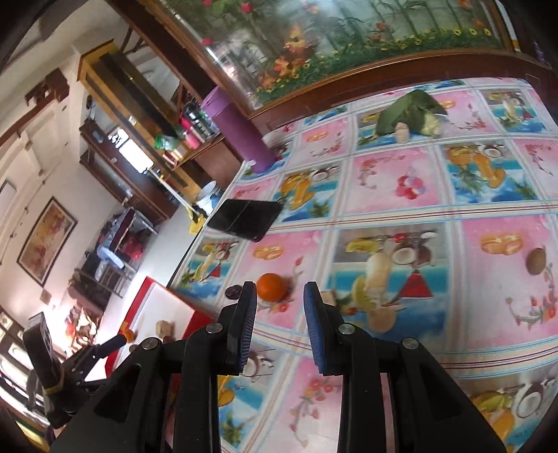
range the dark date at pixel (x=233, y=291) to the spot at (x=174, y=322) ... 5.1 in
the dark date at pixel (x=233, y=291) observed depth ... 10.6 in
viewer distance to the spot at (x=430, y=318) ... 5.2 in
